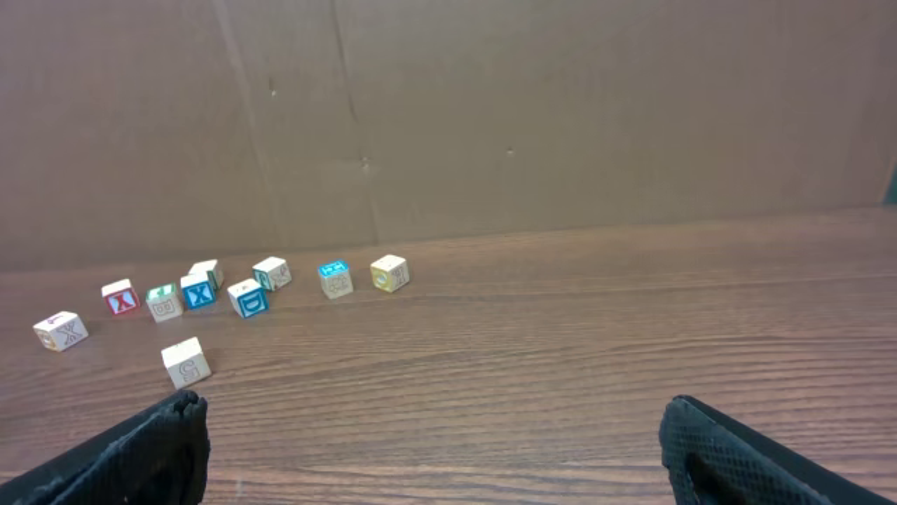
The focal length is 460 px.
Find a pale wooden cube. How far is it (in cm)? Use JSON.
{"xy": [185, 362], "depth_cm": 40.0}
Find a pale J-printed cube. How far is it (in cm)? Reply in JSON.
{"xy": [60, 330], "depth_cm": 48.3}
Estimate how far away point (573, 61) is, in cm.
53.1
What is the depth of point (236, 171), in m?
0.635
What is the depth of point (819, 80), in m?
0.519
